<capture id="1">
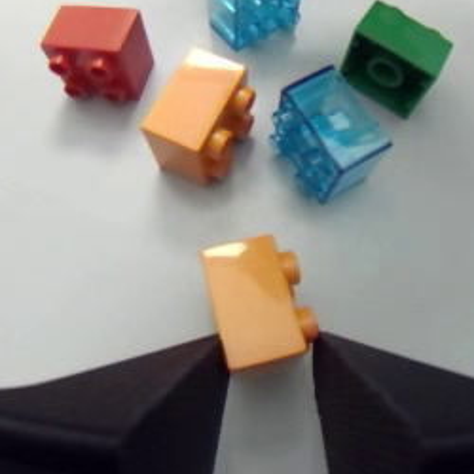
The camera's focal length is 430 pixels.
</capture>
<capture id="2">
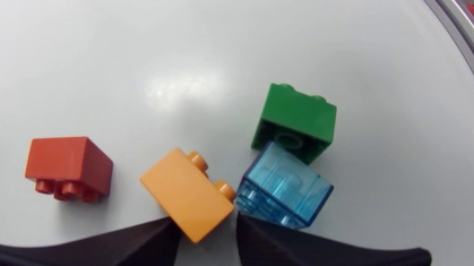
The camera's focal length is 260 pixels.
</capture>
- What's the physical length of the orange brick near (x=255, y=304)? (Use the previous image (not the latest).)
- ~0.029 meters
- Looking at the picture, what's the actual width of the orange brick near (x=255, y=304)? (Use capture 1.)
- ~0.020 meters
